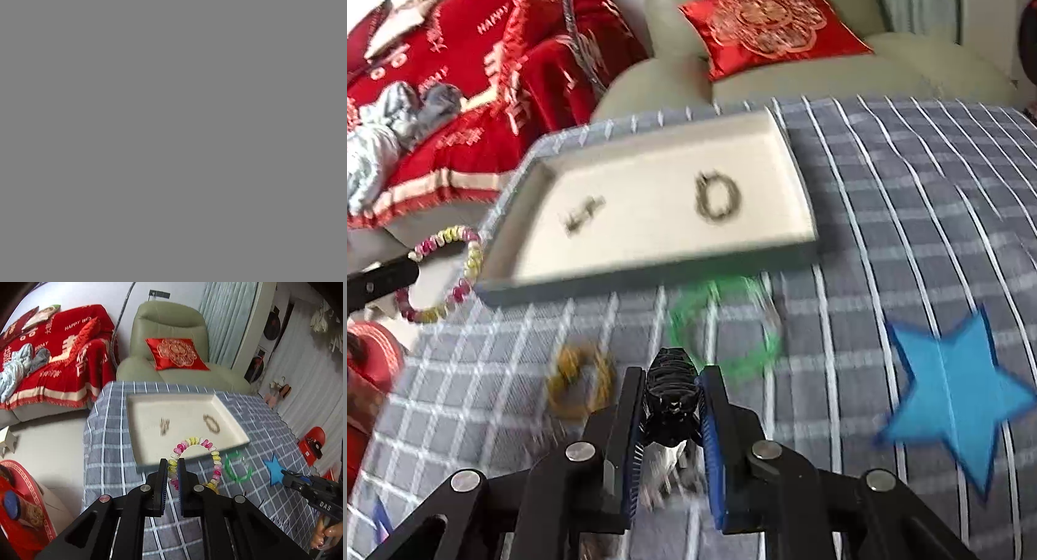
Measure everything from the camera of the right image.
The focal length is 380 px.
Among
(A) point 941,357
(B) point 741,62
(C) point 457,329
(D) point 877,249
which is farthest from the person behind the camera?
(B) point 741,62

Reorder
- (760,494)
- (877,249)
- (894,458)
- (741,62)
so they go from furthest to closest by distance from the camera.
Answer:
(741,62) > (877,249) > (894,458) > (760,494)

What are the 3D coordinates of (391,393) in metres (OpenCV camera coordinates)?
(-0.300, 0.115, 0.279)

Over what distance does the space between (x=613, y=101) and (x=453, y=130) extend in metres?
0.716

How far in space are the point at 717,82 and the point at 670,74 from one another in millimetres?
112

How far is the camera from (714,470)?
0.075 meters

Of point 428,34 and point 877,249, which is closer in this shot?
point 877,249

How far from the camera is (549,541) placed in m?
0.047

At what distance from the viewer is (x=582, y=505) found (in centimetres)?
6.2

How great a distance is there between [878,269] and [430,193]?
1.262m

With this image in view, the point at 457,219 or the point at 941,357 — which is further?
the point at 457,219

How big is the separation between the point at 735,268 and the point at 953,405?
0.180 meters

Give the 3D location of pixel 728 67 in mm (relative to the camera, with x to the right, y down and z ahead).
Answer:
(94, -510, 809)

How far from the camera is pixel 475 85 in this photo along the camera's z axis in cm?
126.1

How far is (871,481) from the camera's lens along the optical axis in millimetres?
63

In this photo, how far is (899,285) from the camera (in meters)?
0.248

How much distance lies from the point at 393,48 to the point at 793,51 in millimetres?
1771

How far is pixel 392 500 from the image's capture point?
20.6cm

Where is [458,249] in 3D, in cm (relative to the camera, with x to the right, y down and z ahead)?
(-98.9, -13.2, 139.1)

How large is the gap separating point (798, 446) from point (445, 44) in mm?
1862

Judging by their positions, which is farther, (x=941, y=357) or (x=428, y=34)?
(x=428, y=34)

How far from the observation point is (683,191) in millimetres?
365

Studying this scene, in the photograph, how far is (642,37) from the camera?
1419mm
